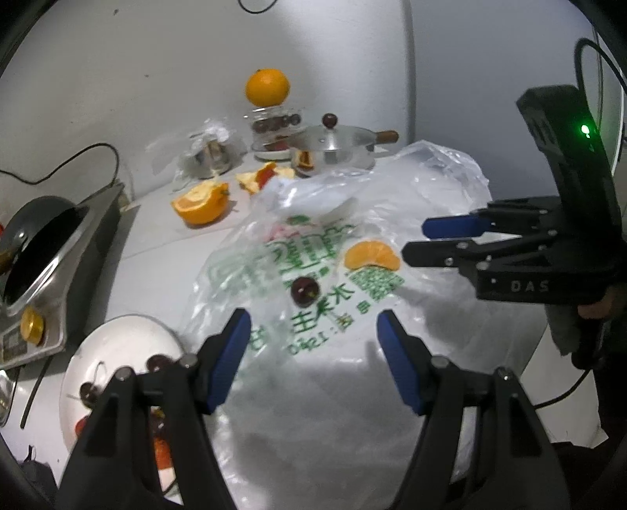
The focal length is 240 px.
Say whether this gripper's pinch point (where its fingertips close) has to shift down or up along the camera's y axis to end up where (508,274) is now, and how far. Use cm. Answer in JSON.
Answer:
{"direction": "up", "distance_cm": 2.5}

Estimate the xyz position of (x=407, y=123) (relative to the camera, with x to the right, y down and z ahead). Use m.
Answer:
(0.377, -0.508, 0.789)

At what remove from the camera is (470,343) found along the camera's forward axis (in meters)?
0.165

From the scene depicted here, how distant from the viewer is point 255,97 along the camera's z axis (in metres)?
0.406

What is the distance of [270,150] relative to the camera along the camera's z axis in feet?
1.602

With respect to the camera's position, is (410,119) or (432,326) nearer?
(432,326)

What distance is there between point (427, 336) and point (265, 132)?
484mm

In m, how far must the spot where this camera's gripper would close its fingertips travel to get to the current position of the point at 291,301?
0.093

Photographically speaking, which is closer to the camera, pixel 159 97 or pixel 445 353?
pixel 445 353

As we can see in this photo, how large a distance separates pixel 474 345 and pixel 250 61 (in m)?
0.694

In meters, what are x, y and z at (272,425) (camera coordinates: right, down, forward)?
(-0.028, 0.123, 0.138)

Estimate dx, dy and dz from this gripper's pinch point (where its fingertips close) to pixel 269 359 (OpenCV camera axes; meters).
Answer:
(-0.034, 0.052, 0.050)

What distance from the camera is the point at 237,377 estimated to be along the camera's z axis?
0.169m

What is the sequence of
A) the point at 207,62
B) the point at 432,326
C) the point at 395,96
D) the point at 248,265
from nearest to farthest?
the point at 432,326 < the point at 248,265 < the point at 207,62 < the point at 395,96

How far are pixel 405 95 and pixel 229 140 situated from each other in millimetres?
683

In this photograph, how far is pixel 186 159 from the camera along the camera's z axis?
45.2cm

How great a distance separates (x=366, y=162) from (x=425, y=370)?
38.4 cm

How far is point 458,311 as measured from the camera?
0.629 feet

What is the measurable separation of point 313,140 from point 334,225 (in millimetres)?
190

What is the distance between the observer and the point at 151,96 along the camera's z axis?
0.380 m

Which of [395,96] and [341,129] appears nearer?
[341,129]

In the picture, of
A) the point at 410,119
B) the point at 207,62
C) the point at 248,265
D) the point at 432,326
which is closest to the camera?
the point at 432,326

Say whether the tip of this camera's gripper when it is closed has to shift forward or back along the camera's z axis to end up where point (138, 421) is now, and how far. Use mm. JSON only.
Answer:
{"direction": "back", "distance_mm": 84}

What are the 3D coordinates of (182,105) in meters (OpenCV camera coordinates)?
(-0.310, -0.355, 0.436)

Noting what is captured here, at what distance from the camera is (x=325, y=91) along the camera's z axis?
58.9 cm

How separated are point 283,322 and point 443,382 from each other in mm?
162

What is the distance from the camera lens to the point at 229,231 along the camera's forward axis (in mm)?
325
